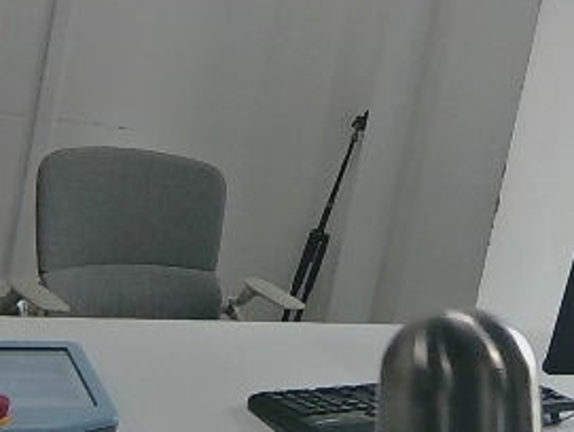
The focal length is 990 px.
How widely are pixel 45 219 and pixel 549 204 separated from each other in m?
1.26

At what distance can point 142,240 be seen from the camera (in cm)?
223.2

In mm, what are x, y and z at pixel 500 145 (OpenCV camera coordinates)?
(536, -177, 2428)

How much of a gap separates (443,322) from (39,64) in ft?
8.43

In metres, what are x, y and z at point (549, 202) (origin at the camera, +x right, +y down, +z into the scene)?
(0.685, -0.034, 2.525)

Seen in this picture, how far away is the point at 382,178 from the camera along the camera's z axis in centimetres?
270.2

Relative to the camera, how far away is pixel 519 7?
2398 mm

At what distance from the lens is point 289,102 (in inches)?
115.34

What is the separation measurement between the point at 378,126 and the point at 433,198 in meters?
0.26

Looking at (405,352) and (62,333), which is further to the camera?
(62,333)

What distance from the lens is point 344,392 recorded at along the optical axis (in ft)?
4.03

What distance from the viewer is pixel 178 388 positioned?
1206mm

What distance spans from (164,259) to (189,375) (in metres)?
1.03

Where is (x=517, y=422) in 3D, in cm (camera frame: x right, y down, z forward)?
(2.9, 2.6, 12.2)

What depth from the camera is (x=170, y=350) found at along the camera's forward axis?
1345 mm

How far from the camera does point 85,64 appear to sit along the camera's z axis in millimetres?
2630

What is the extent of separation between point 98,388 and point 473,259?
155.7cm

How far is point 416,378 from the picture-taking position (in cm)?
12.4

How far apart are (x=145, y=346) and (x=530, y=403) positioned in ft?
4.10
